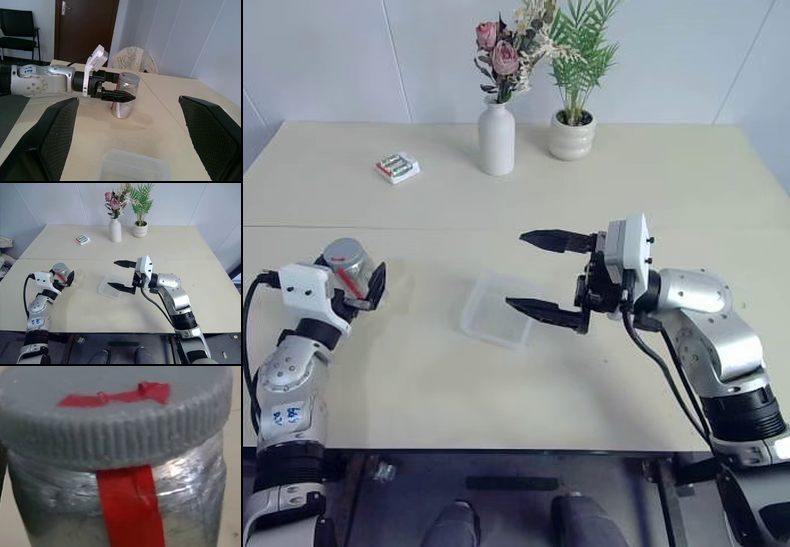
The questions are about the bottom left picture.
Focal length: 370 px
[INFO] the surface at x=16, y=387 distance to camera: 2.8 inches
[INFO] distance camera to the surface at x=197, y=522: 3.0 inches
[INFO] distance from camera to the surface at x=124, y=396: 2.4 inches
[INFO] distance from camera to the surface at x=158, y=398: 2.4 inches
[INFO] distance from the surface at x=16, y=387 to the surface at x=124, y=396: 0.9 inches
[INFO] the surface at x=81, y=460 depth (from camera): 2.5 inches
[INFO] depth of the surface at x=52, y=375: 2.8 inches
